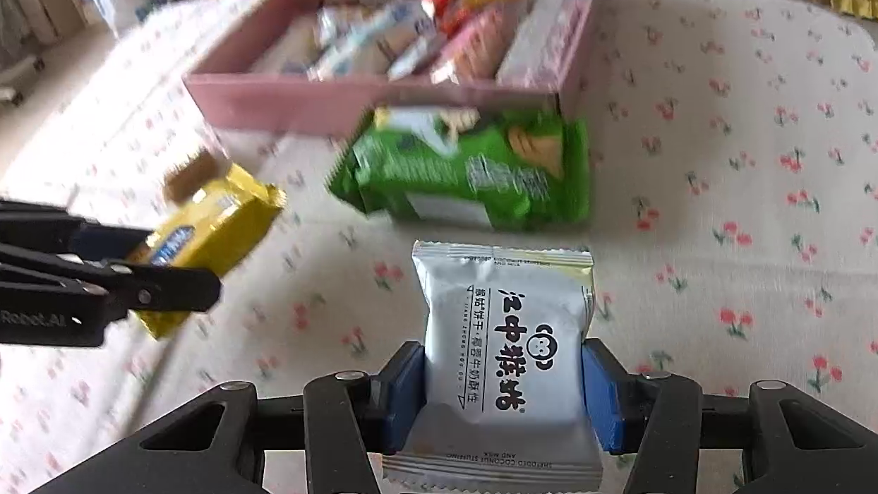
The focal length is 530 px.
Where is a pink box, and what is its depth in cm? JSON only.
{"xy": [237, 99], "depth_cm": 29.8}
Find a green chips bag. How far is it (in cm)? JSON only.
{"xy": [495, 169], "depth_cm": 21.5}
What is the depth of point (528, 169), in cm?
21.5
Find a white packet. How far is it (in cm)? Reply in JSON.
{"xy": [511, 312], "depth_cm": 12.6}
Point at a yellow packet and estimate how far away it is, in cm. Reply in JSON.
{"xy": [233, 211], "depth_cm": 20.5}
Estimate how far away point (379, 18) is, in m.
0.340
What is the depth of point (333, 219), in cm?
26.2
